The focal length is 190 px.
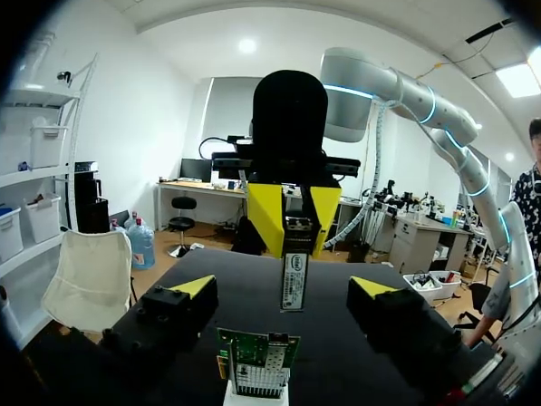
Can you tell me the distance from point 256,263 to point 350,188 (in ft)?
8.75

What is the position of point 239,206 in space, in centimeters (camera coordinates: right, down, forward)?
(-48.5, 4.9, 298.1)

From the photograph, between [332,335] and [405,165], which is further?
[405,165]

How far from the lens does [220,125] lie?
114.68 inches

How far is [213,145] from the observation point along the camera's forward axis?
2987 mm

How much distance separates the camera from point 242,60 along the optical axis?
214.0cm

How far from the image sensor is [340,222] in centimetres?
267.1

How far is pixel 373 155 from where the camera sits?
2729mm

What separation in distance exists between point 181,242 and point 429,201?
3467 mm

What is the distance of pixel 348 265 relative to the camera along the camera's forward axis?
1.828 ft

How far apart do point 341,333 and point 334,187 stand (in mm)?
294

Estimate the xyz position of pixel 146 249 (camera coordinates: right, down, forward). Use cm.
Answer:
(-119.8, 43.3, 151.1)

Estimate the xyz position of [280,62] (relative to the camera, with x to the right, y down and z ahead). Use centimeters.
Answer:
(10.6, -196.8, 212.8)

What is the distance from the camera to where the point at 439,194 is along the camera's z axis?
7.280ft

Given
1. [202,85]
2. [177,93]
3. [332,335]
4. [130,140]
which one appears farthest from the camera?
[202,85]

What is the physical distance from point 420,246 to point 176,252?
103.61 inches

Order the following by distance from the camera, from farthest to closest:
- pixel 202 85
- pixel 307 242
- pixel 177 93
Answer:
pixel 202 85, pixel 177 93, pixel 307 242

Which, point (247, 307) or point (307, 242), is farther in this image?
point (247, 307)

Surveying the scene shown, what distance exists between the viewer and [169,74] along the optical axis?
6.669 feet

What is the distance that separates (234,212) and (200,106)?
193.9cm

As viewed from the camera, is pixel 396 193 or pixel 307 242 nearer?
pixel 307 242

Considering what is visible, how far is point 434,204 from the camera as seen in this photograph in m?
2.07

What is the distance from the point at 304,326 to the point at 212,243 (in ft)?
7.65
